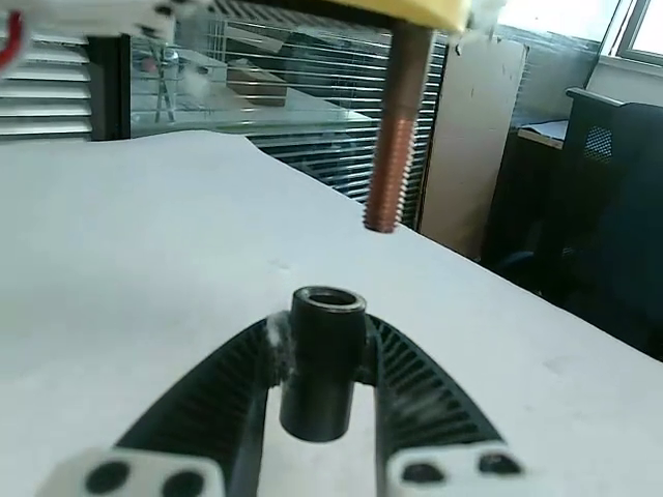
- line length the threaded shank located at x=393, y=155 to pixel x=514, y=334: 33 centimeters
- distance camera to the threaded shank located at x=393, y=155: 11 centimeters
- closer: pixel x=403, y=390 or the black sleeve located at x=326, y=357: pixel x=403, y=390
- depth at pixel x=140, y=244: 39 centimeters
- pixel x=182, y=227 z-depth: 43 centimeters
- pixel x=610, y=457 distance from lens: 30 centimeters
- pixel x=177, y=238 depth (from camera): 41 centimeters
